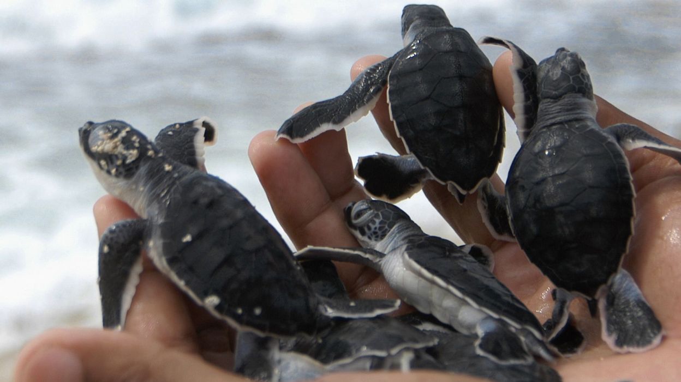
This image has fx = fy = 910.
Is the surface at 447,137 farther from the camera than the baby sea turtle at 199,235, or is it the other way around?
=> The surface at 447,137 is deeper.
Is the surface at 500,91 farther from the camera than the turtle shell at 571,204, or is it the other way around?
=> The surface at 500,91 is deeper.
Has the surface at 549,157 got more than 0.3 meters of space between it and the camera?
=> no
